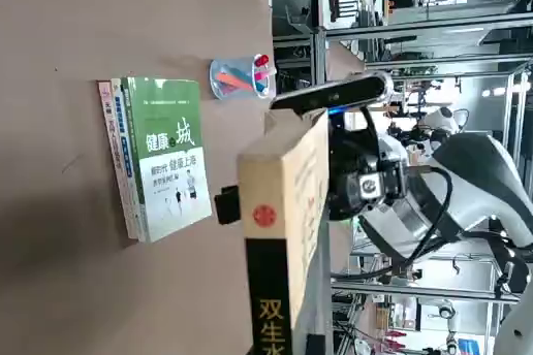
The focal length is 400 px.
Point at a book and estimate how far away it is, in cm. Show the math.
Position in the image: (161, 106)
Edge pixels: (159, 79), (175, 230)
Size in the image = sqrt((175 - 159)^2 + (230 - 79)^2) = 152 px
True size ≈ 23.4 cm
Depth = focal length * true size / size in the image = 400 * 23.4 / 152 = 61.6 cm
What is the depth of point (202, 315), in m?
0.83
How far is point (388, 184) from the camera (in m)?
0.38
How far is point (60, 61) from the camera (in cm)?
48.4
